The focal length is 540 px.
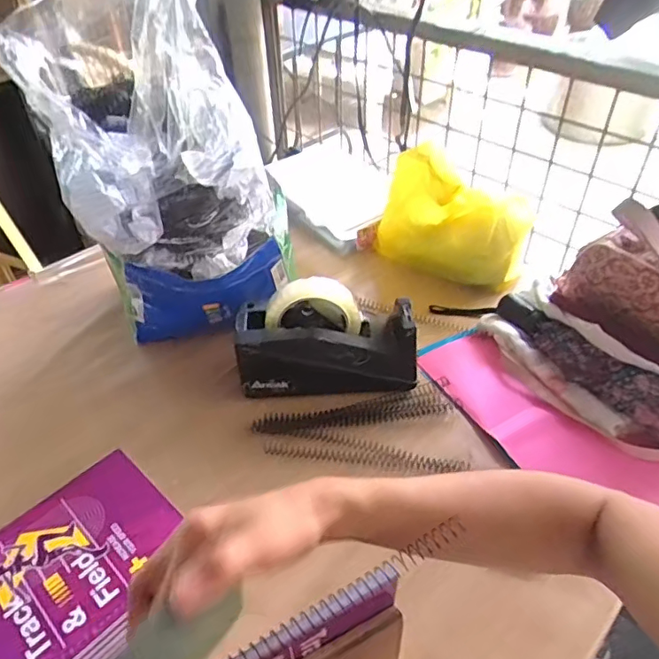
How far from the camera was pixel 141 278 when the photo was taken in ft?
2.127

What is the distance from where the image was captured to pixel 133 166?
0.452 metres

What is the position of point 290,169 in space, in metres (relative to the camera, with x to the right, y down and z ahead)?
(-0.082, -0.339, 1.147)

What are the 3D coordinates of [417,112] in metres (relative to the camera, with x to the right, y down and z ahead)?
(0.141, -0.347, 0.865)

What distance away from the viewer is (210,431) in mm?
610

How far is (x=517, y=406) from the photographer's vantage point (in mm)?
647

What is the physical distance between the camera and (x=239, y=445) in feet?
1.946

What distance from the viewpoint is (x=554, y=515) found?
0.372 metres

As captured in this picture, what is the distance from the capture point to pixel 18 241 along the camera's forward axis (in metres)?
2.094

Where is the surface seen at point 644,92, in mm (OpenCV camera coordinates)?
(369, -278, 635)

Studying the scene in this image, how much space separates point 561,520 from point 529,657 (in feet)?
0.535

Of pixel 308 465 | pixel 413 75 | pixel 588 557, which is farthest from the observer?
pixel 413 75

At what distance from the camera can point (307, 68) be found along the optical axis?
0.995m

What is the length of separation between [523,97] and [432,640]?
654mm

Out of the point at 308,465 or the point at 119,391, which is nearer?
the point at 308,465

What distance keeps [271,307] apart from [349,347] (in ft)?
0.327

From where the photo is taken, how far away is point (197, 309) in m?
0.691

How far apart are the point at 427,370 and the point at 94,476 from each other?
1.315ft

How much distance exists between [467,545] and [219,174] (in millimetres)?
397

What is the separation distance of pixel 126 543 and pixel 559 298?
560mm

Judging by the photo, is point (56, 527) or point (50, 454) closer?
point (56, 527)

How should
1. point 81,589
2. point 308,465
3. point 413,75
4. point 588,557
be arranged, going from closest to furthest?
point 588,557
point 81,589
point 308,465
point 413,75

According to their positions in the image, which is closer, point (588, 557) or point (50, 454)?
point (588, 557)
